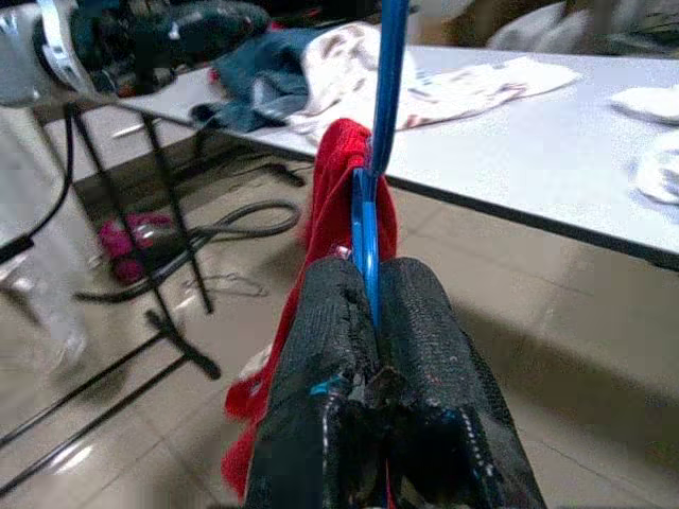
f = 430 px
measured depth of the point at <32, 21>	259 mm
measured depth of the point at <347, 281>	77 mm
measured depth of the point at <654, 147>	491 mm
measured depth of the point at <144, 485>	929 mm
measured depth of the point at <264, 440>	59 mm
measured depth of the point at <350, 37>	723 mm
